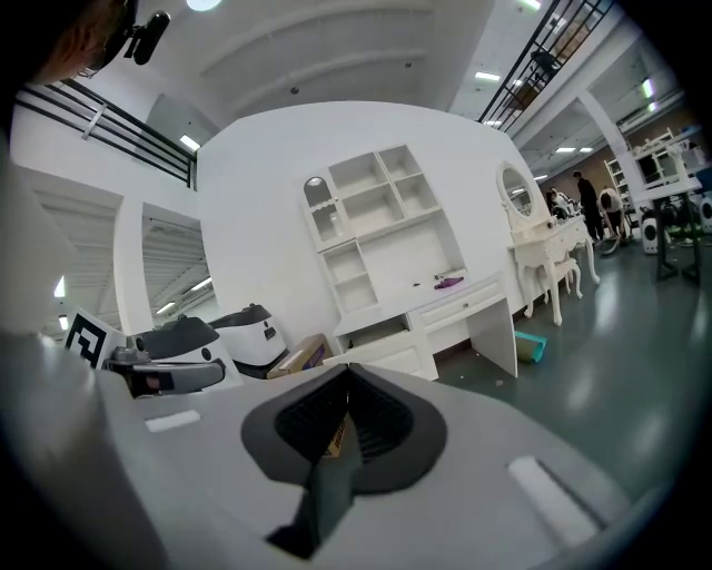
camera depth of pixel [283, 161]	1.4 m
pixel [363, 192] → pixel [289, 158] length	1.0 m
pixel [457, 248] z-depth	1.1 m
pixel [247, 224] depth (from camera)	1.5 m
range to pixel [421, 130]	1.3 m
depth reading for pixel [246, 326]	1.0 m
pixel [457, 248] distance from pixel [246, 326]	1.6 m
